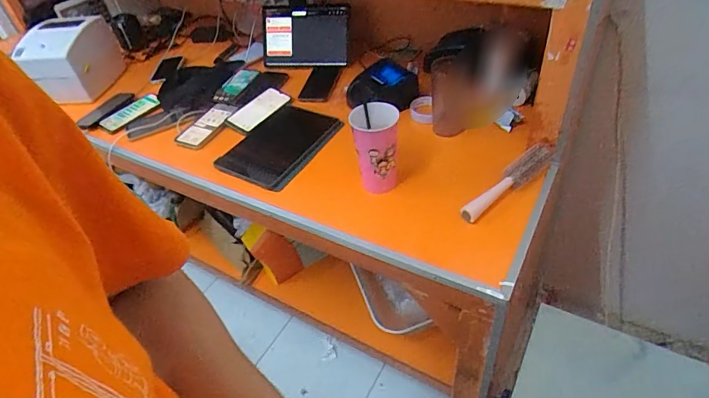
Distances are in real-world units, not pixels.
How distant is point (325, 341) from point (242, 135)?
904 millimetres

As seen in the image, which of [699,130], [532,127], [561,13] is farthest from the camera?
[699,130]

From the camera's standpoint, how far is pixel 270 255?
1627mm

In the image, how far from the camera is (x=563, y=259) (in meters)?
1.480

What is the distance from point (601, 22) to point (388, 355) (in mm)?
1133

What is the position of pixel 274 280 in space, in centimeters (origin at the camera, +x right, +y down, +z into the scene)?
(-30.0, 30.6, 162.5)

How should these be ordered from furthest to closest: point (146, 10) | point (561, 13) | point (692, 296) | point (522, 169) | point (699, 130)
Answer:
point (146, 10) > point (692, 296) > point (699, 130) > point (522, 169) > point (561, 13)

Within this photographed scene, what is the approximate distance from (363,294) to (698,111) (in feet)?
3.886

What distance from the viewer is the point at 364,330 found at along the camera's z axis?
1.458 metres

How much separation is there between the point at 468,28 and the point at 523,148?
1.450 feet

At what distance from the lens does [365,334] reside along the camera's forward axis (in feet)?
4.759

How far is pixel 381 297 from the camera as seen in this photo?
144.7cm

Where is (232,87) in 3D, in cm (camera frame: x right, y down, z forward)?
(-35.3, -32.2, 124.8)

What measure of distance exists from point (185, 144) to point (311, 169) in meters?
0.314

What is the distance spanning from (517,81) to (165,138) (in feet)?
2.896

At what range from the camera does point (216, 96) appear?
121.9cm

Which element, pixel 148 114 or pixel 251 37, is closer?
pixel 148 114

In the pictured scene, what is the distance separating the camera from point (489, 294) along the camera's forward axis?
2.132 feet

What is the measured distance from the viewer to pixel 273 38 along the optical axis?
1.354m

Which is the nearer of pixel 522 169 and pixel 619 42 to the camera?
pixel 522 169

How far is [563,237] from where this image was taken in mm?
1454

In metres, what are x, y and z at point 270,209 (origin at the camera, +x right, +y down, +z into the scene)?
(-0.160, 0.019, 0.821)

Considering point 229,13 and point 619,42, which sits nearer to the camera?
point 619,42
